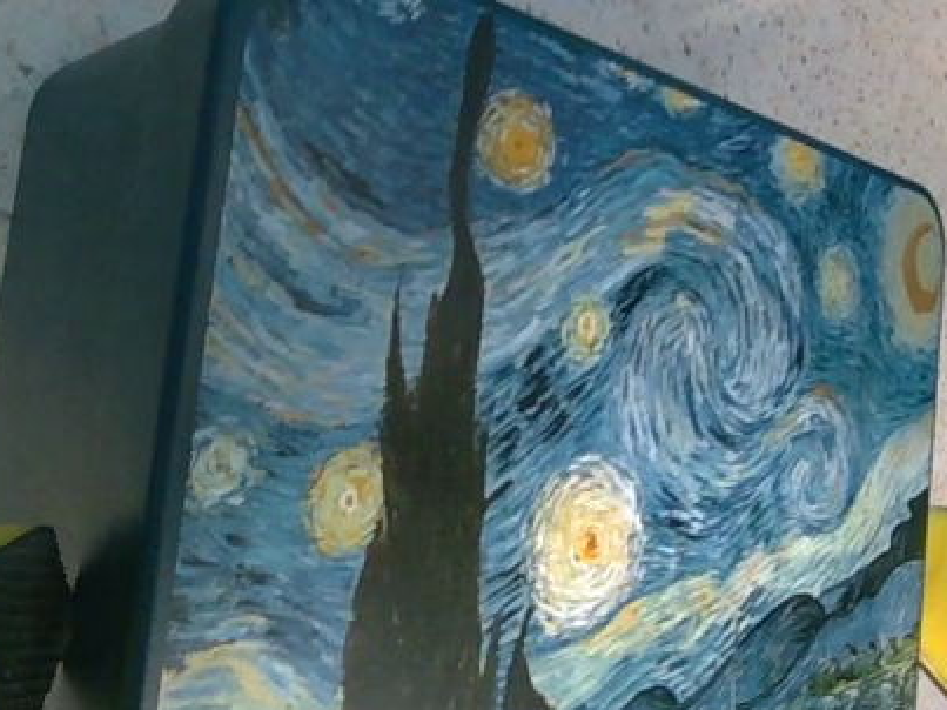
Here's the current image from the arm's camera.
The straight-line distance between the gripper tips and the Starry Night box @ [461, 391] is 0.024 m.
